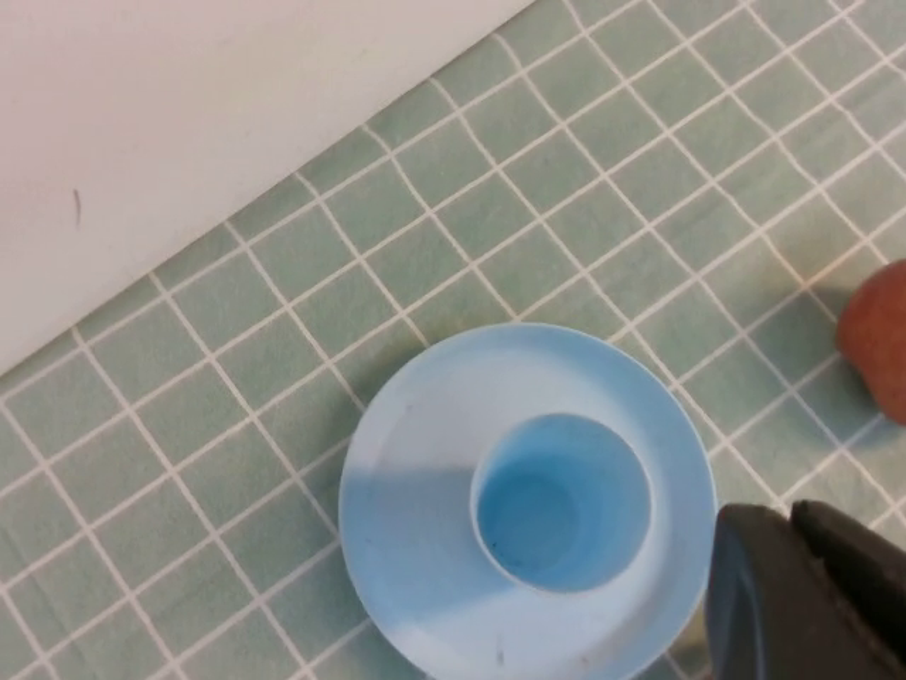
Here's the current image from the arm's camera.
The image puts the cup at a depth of 47.0cm.
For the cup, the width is 9.3cm.
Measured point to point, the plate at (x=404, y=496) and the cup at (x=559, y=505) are 8.5cm apart.
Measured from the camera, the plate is 47.5cm away.
